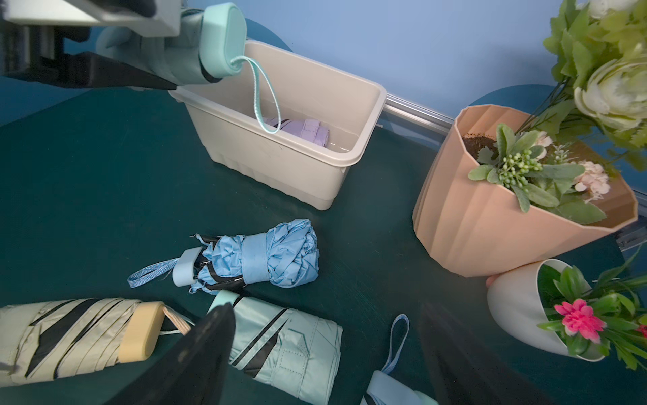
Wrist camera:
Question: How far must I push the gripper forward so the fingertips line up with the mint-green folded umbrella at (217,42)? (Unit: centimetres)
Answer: The mint-green folded umbrella at (217,42): 15.4 centimetres.

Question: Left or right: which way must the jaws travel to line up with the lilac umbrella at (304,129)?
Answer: Left, I think.

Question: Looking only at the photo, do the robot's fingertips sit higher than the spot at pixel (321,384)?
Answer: Yes.

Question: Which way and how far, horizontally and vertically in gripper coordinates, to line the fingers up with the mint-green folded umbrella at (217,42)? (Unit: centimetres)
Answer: To center the mint-green folded umbrella at (217,42) on the tool axis, the gripper moves 8.9 centimetres to the left and 10.8 centimetres up.

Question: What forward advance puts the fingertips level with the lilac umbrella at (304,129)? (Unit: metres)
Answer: Roughly 0.414 metres.

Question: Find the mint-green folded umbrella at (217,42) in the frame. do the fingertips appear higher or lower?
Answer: The fingertips are lower in the frame.

